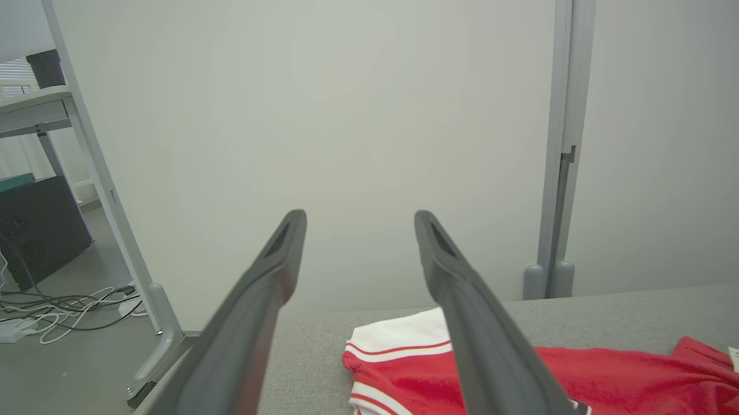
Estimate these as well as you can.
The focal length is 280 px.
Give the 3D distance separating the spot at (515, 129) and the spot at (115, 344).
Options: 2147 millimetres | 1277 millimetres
1277 millimetres
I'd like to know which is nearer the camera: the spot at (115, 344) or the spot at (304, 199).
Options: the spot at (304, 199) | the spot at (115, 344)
the spot at (304, 199)
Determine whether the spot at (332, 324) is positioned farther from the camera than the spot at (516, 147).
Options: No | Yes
No
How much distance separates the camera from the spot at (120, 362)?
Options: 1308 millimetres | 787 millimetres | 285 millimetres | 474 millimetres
787 millimetres
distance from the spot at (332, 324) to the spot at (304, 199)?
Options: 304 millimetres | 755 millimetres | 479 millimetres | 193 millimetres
304 millimetres
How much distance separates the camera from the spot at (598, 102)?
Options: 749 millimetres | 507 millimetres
507 millimetres
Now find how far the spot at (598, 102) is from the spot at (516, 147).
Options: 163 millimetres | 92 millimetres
163 millimetres
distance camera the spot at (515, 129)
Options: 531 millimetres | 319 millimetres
531 millimetres
